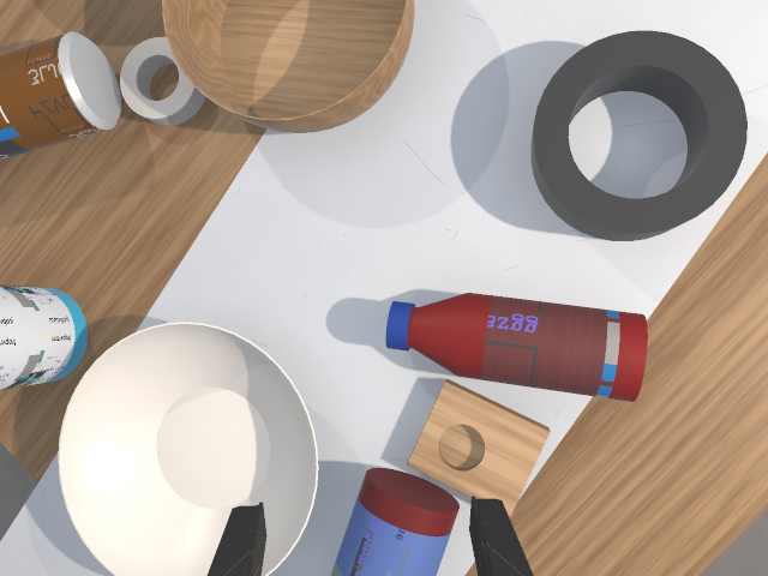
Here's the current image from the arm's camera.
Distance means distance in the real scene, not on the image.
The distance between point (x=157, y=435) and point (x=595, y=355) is 30.3 cm.
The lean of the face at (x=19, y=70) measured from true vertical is 81 deg.
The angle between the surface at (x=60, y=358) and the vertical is 0 deg.
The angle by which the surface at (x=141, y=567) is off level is 52 deg.
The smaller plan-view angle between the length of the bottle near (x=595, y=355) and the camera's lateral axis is 7 deg.
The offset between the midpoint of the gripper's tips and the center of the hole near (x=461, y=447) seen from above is 4.6 cm.
